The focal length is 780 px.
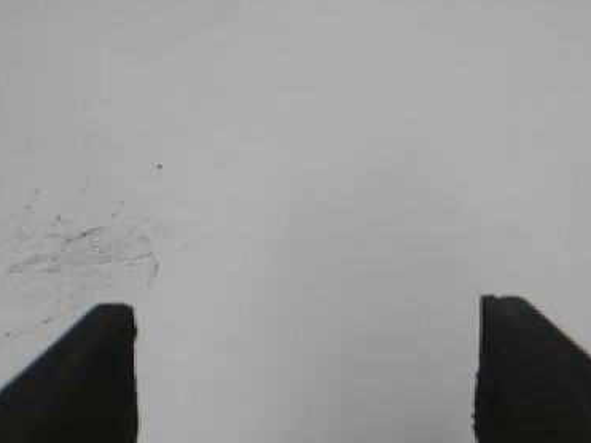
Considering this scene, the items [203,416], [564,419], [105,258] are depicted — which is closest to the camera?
[564,419]

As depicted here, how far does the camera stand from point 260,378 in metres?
0.369

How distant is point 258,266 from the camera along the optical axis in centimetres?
40.3

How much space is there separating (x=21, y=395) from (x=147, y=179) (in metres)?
0.349

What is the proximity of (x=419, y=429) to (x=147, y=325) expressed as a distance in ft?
0.452

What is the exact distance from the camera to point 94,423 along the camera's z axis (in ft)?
0.326

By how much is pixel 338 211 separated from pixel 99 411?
32.8 cm

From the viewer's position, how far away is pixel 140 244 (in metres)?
0.409

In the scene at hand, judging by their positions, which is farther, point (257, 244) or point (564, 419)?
point (257, 244)

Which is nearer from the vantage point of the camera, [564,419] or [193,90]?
[564,419]

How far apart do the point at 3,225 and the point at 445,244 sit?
0.231 m

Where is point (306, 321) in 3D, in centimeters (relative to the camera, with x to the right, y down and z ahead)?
(0.6, 4.9, 38.6)

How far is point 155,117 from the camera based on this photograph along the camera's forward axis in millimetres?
459

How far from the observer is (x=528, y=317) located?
0.110 meters

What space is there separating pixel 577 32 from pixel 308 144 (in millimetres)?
205

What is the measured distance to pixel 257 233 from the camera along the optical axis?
41.5 centimetres

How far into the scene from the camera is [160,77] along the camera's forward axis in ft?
1.566

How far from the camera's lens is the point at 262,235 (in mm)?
414

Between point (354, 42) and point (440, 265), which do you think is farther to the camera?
point (354, 42)

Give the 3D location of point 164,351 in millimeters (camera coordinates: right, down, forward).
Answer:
(-62, 61, 375)

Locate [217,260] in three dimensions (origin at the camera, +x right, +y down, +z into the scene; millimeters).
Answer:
(-40, 20, 405)

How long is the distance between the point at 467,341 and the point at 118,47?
11.02 inches

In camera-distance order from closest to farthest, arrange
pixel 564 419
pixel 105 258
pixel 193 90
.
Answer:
1. pixel 564 419
2. pixel 105 258
3. pixel 193 90
